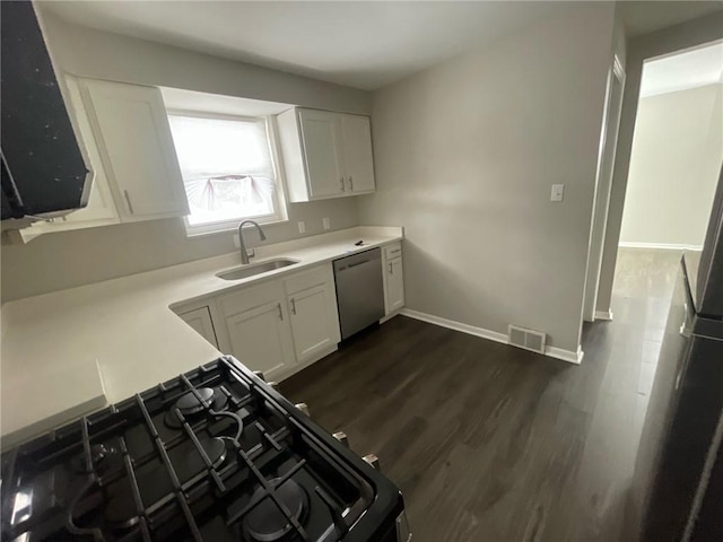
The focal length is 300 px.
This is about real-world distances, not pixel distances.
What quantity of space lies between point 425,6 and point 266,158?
5.58 feet

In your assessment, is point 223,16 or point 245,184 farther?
point 245,184

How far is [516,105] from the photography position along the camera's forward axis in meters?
2.15

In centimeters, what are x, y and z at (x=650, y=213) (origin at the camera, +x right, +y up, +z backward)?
(467, 92, -479)

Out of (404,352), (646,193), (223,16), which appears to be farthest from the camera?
(646,193)

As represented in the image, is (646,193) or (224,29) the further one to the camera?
(646,193)

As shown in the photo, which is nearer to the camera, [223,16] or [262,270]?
[223,16]

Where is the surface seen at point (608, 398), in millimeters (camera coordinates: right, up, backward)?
(1560, -803, -1869)

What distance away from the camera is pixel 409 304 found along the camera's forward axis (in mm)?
3270

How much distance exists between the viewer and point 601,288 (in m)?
2.82

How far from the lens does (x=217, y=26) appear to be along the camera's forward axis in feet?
5.54

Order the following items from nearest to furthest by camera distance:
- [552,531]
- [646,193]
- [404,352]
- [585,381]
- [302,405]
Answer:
1. [302,405]
2. [552,531]
3. [585,381]
4. [404,352]
5. [646,193]

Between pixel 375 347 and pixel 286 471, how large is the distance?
2.13m

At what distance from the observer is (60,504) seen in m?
0.55

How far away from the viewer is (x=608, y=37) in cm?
174

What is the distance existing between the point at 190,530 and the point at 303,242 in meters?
2.57

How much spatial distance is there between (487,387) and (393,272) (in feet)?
4.66

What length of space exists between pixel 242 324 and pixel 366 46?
6.90ft

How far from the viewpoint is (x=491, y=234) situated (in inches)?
97.8

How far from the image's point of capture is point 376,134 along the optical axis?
3.07 meters

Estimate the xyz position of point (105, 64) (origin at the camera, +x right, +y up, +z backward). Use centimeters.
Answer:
(-143, 115, -165)

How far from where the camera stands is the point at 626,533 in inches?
45.3

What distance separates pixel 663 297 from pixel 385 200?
3103mm
